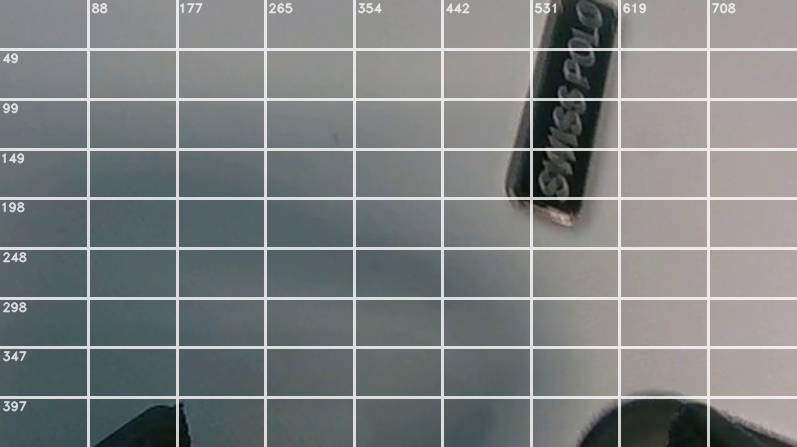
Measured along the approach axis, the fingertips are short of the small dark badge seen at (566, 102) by 63 mm.
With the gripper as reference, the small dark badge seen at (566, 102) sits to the right.
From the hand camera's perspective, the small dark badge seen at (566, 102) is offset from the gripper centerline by 27 mm up.
